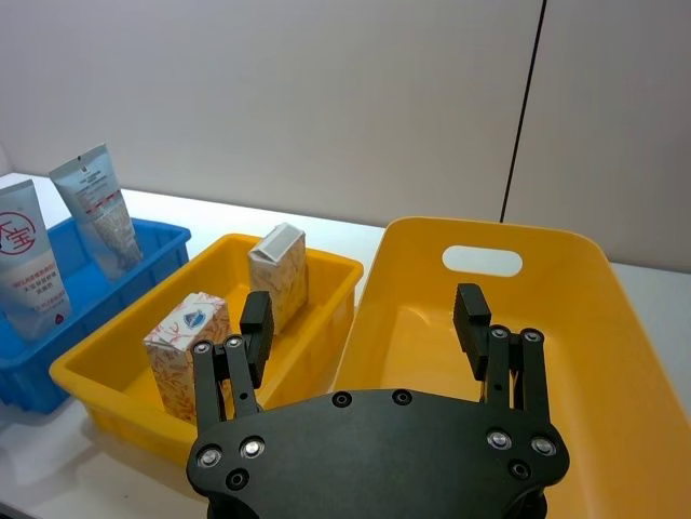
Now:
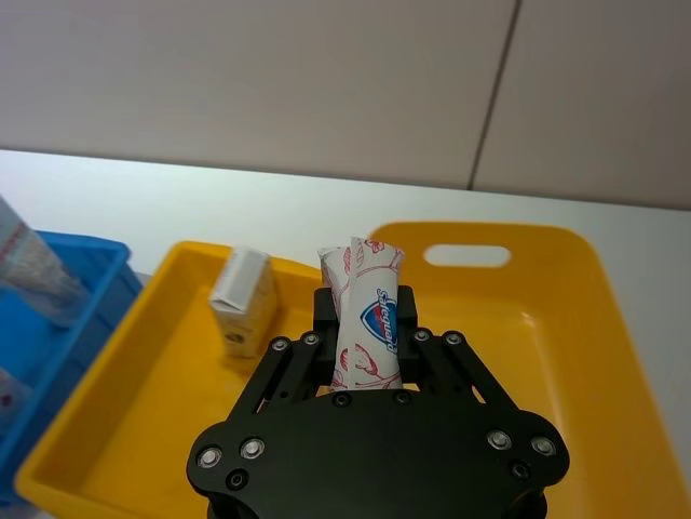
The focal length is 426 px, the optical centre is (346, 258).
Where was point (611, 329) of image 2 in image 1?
[617, 310]
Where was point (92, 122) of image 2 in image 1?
[183, 165]
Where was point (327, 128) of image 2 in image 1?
[370, 174]
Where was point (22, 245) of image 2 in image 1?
[113, 205]
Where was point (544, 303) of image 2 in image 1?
[560, 319]
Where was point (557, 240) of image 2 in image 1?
[565, 244]
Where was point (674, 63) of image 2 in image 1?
[663, 117]
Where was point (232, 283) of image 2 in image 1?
[270, 242]
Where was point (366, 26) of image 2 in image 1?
[407, 86]
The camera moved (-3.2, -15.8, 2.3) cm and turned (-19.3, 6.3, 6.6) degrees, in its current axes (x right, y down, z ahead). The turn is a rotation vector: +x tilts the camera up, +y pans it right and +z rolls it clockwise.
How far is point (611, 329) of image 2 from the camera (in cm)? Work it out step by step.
Same point in image 1: (617, 310)
Lens distortion: small
Corrected for the turn = (617, 310) rotated by (19.3, -6.3, -6.6) degrees = (557, 138)
Disparity in y = 138 - 329 = -191 px
Pixels from centre = 138 - 258 = -120 px
Depth = (focal length * move down - pixels from centre * move ahead) / disparity = (426 * (-15.8) - (-120) * 2.3) / (-191) = (-6730.8 - (-276)) / (-191) = -6454.8 / (-191) = 33.8 cm
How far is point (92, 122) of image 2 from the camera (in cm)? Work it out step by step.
Same point in image 1: (183, 165)
Lens distortion: small
Corrected for the turn = (183, 165) rotated by (19.3, -6.3, -6.6) degrees = (77, 13)
Disparity in y = 13 - 122 = -109 px
Pixels from centre = 13 - 258 = -245 px
Depth = (focal length * move down - pixels from centre * move ahead) / disparity = (426 * (-15.8) - (-245) * 2.3) / (-109) = (-6730.8 - (-563.5)) / (-109) = -6167.3 / (-109) = 56.6 cm
